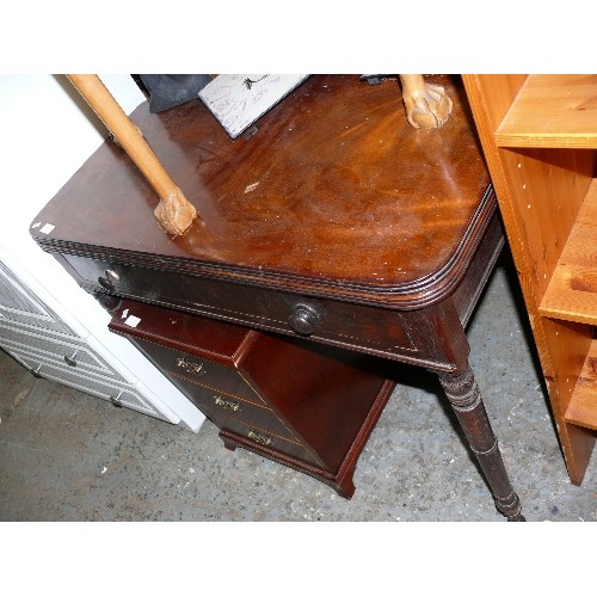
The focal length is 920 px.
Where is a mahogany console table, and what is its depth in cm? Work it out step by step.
Location: (307, 233)
Endpoints: (71, 179), (490, 272)
Apparent span = sqrt((490 - 71)^2 + (272 - 179)^2) = 429 px
True span ≈ 84.5 cm
Distance = focal length * true span / apparent span = 920 * 84.5 / 429 = 181.2 cm
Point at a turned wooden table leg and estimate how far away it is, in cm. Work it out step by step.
Location: (481, 438)
Endpoints: (454, 374), (515, 519)
Apparent span = sqrt((515 - 454)^2 + (519 - 374)^2) = 157 px
True span ≈ 33.1 cm
Distance = focal length * true span / apparent span = 920 * 33.1 / 157 = 194.0 cm
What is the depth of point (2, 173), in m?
2.141
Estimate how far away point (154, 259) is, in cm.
189.3
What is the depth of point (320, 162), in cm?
186.1
